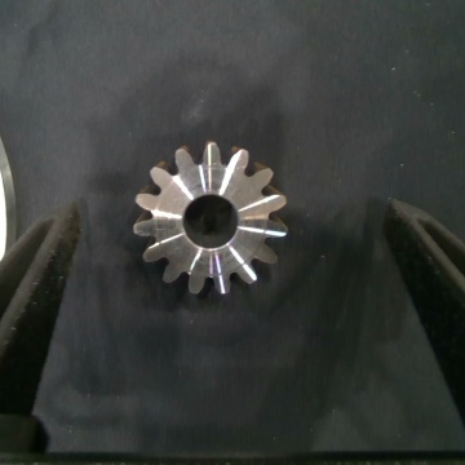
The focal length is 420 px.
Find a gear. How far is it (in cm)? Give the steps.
Location: (208, 224)
Endpoints: (210, 142), (210, 278)
Size in the image = 278 - 142 = 136 px
True size ≈ 3.7 cm
Depth = focal length * true size / size in the image = 420 * 3.7 / 136 = 11.4 cm
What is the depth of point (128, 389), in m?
0.153
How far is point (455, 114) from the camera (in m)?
0.130
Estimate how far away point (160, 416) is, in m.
0.155
